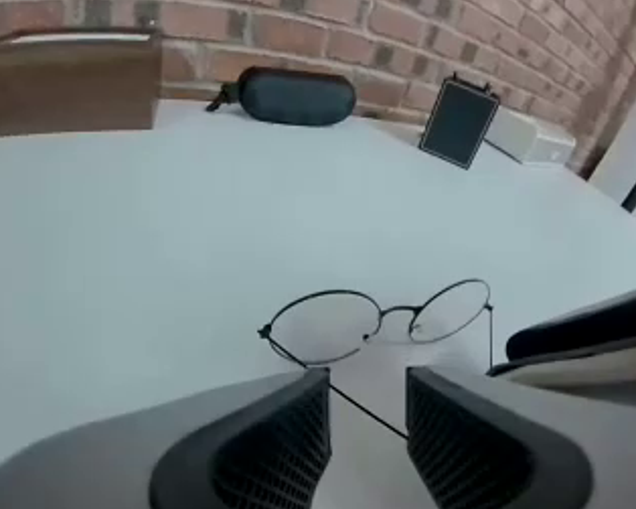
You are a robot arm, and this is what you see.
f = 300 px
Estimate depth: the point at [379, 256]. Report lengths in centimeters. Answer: 23.9
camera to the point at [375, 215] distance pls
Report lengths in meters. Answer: 0.278
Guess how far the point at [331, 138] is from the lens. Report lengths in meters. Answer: 0.392
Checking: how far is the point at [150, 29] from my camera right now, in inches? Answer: 12.8
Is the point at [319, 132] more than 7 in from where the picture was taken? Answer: Yes
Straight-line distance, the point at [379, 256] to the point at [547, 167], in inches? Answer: 25.4
